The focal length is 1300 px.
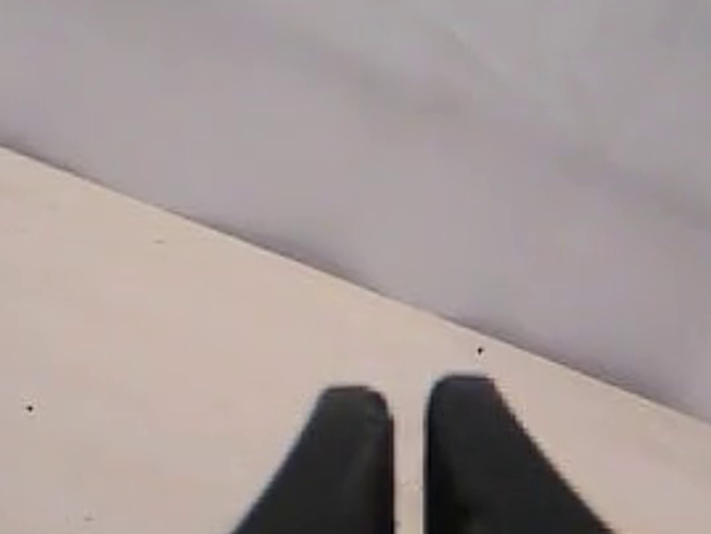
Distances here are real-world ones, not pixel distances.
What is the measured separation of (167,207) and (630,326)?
275 mm

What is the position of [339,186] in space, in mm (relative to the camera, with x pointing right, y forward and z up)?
(-9, 727, 45)

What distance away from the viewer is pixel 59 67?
702mm

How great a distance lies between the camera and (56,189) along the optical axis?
2.295ft

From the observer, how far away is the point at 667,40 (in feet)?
2.261

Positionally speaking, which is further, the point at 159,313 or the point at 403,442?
the point at 159,313

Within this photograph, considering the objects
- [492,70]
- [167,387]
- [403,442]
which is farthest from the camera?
[492,70]

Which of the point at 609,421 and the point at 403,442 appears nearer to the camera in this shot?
the point at 403,442

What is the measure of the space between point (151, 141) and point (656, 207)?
28.4cm

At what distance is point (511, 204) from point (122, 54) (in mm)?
230

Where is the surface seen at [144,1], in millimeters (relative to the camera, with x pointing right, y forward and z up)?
(-113, 686, 142)

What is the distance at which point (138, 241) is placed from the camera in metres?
0.684

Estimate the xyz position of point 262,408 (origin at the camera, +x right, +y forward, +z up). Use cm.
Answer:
(-4.2, 59.1, -6.3)

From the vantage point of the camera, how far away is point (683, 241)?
2.420 feet

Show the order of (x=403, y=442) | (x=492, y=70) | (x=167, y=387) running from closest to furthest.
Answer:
1. (x=403, y=442)
2. (x=167, y=387)
3. (x=492, y=70)

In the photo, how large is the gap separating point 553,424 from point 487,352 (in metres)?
0.064

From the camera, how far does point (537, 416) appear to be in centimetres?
69.8

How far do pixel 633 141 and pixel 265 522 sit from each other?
2.127 ft

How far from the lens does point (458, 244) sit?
0.741 m

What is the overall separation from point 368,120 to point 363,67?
0.099 feet

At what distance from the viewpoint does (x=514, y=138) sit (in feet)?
2.341

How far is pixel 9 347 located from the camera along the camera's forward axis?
0.551 m

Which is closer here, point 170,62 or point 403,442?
point 403,442
